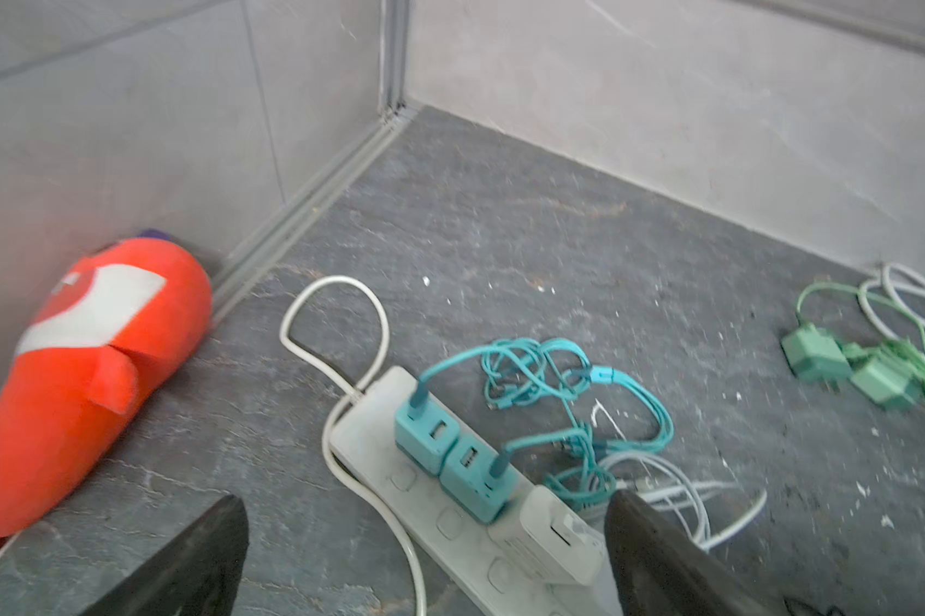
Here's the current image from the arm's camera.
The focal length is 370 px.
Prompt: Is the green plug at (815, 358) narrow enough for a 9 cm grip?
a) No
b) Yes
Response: b)

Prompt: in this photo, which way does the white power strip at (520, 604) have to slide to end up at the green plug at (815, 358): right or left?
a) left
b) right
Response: b)

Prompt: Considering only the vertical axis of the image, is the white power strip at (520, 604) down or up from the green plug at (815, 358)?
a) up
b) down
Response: b)

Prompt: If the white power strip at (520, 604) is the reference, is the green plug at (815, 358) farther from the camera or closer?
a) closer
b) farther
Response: b)

